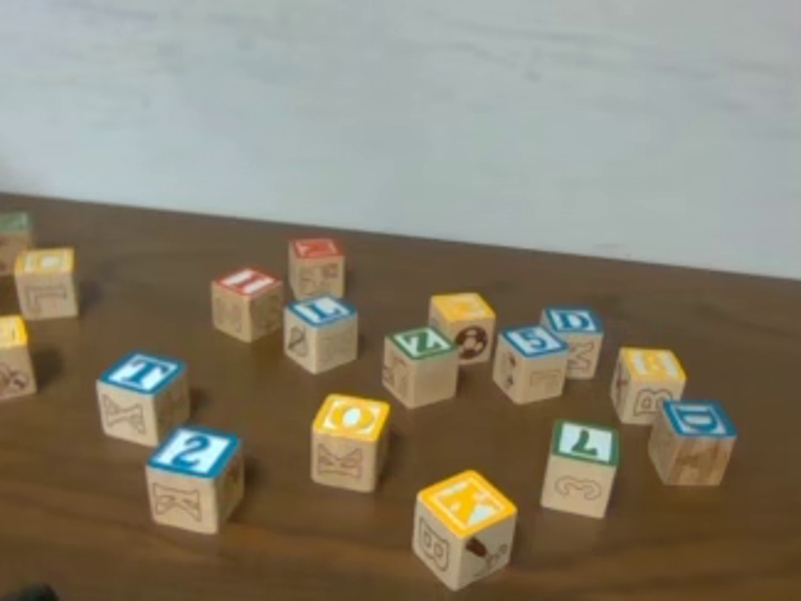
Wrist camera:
> Does the big red-framed cube @ <245, 294> span less than 2 centimetres in width?
nope
> Tell me which way the big red-framed cube @ <245, 294> should move sideways to be centred in the frame.
right
